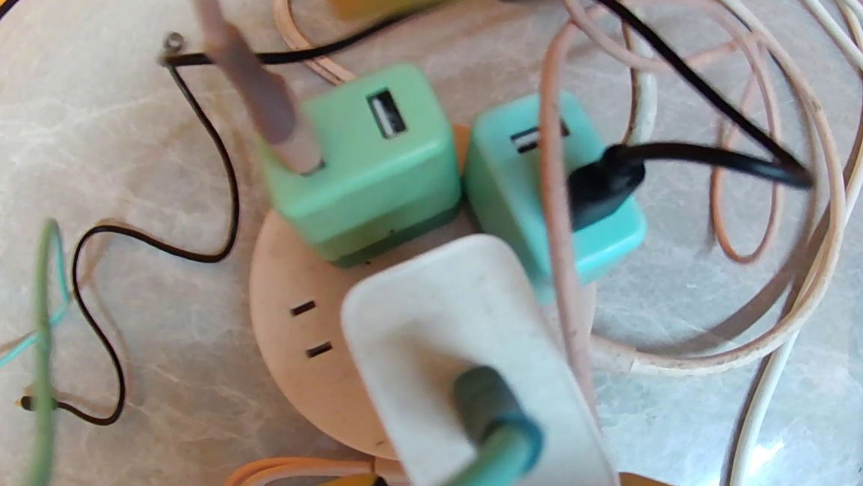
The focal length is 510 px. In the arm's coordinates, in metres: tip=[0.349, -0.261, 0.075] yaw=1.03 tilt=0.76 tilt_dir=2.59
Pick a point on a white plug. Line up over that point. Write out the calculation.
White plug: at (464, 362)
Going straight down, the gripper lands at: (452, 470)
Error right in the image ≈ 0.002 m
Error up in the image ≈ 0.021 m
Image right, in the arm's axes = (cos(yaw), sin(yaw)) = (cos(1.03), sin(1.03)) = (0.515, 0.857)
Image up, in the arm's axes = (-sin(yaw), cos(yaw)) = (-0.857, 0.515)
Move = error right × image right + error up × image up = 0.002 × (0.515, 0.857) + 0.021 × (-0.857, 0.515) = (-0.017, 0.013) m
Target = tip + move = (0.349, -0.261) + (-0.017, 0.013) = (0.332, -0.248) m
Distance to move = √((-0.017)² + 0.013²) = 0.021 m
Lined up before the move (within 0.02 m)? 0.021 ≥ 0.02, so no
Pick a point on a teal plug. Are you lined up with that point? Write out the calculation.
Teal plug: at (514, 185)
Going straight down, the gripper lands at: (452, 470)
Error right in the image ≈ 0.012 m
Error up in the image ≈ 0.056 m
Image right, in the arm's axes = (cos(yaw), sin(yaw)) = (cos(1.03), sin(1.03)) = (0.515, 0.857)
Image up, in the arm's axes = (-sin(yaw), cos(yaw)) = (-0.857, 0.515)
Move = error right × image right + error up × image up = 0.012 × (0.515, 0.857) + 0.056 × (-0.857, 0.515) = (-0.042, 0.039) m
Target = tip + move = (0.349, -0.261) + (-0.042, 0.039) = (0.307, -0.222) m
Distance to move = √((-0.042)² + 0.039²) = 0.057 m
Lined up (within 0.02 m)? 0.057 ≥ 0.02, so no
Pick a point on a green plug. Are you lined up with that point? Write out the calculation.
Green plug: at (360, 167)
Going straight down, the gripper lands at: (452, 470)
Error right in the image ≈ -0.018 m
Error up in the image ≈ 0.058 m
Image right, in the arm's axes = (cos(yaw), sin(yaw)) = (cos(1.03), sin(1.03)) = (0.515, 0.857)
Image up, in the arm's axes = (-sin(yaw), cos(yaw)) = (-0.857, 0.515)
Move = error right × image right + error up × image up = -0.018 × (0.515, 0.857) + 0.058 × (-0.857, 0.515) = (-0.059, 0.014) m
Target = tip + move = (0.349, -0.261) + (-0.059, 0.014) = (0.290, -0.247) m
Distance to move = √((-0.059)² + 0.014²) = 0.061 m
Lined up (within 0.02 m)? 0.061 ≥ 0.02, so no
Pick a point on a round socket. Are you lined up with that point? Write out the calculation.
Round socket: at (299, 316)
Going straight down, the gripper lands at: (452, 470)
Error right in the image ≈ -0.044 m
Error up in the image ≈ 0.036 m
Image right, in the arm's axes = (cos(yaw), sin(yaw)) = (cos(1.03), sin(1.03)) = (0.515, 0.857)
Image up, in the arm's axes = (-sin(yaw), cos(yaw)) = (-0.857, 0.515)
Move = error right × image right + error up × image up = -0.044 × (0.515, 0.857) + 0.036 × (-0.857, 0.515) = (-0.054, -0.019) m
Target = tip + move = (0.349, -0.261) + (-0.054, -0.019) = (0.295, -0.280) m
Distance to move = √((-0.054)² + (-0.019)²) = 0.057 m
Lined up (within 0.02 m)? 0.057 ≥ 0.02, so no
